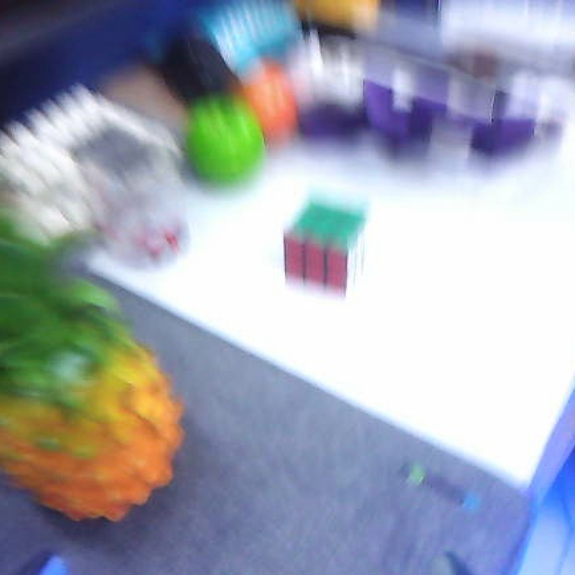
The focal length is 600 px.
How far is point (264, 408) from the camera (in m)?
0.400
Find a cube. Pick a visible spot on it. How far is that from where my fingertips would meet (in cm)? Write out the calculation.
Where the fingertips would meet: at (246, 560), depth ≈ 9.5 cm
Cube: at (323, 244), depth ≈ 47.1 cm
Forward = object depth − fingertip depth = 47.1 − 9.5 = 37.6 cm
Right of the fingertips ≈ 2.4 cm
Down from the fingertips ≈ -9.7 cm
Straight-line distance = √(forward² + right² + down²) = √(37.6² + 2.4² + (-9.7)²) = 38.9 cm
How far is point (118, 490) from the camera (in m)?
0.301
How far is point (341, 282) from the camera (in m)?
0.494
